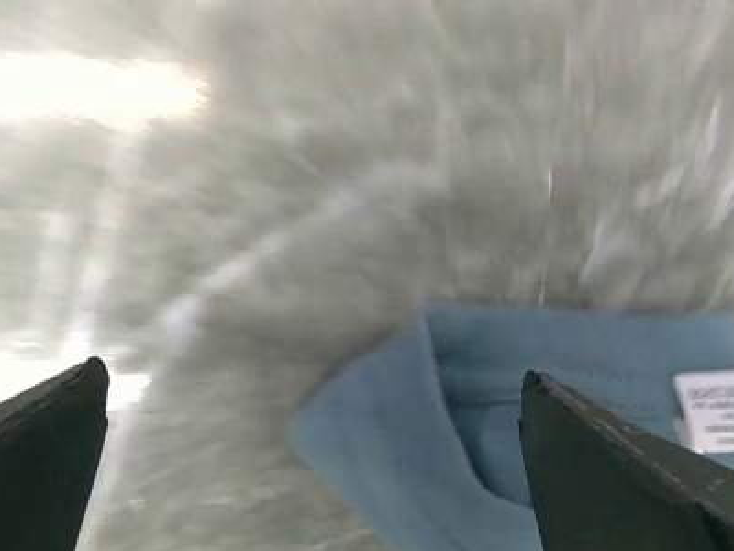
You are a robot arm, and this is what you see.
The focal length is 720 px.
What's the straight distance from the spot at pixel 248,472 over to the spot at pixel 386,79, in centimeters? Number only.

12.8

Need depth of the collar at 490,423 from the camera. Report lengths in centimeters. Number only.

19.5

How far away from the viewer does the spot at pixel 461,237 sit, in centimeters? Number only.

22.4

